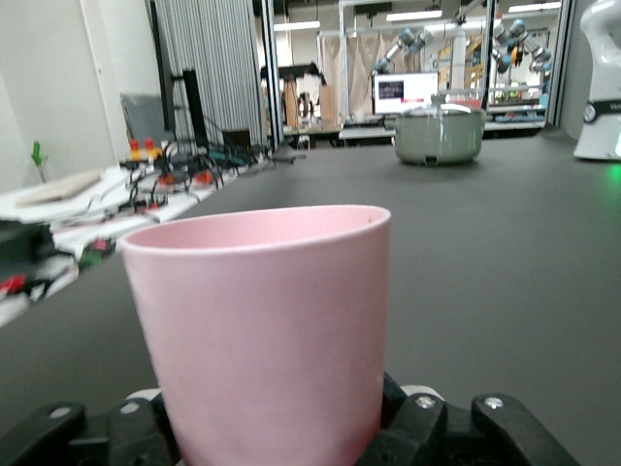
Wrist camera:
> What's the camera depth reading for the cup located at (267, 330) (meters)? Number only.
0.094
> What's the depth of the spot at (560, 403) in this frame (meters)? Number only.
0.217
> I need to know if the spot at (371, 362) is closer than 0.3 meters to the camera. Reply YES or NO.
YES.
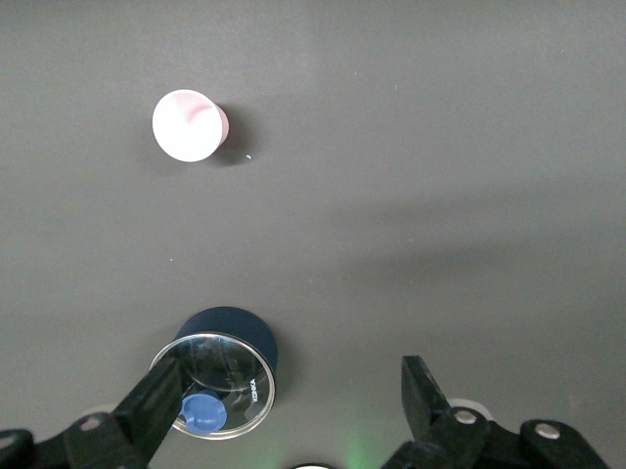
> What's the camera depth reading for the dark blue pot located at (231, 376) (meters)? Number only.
0.528
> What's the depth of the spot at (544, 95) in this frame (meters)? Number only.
0.476
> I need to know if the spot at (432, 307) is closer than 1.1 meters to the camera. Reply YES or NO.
YES.
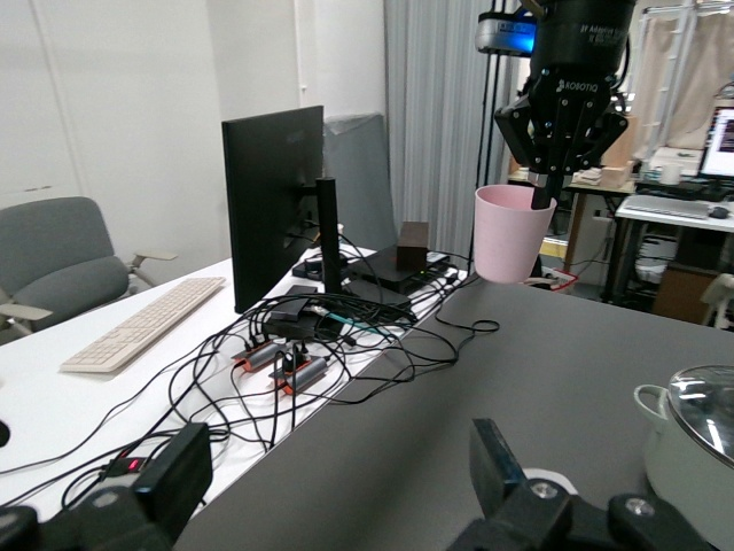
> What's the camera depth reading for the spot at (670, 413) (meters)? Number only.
0.551
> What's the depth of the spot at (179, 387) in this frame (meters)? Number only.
0.824
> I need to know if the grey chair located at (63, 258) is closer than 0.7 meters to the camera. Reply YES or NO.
NO.
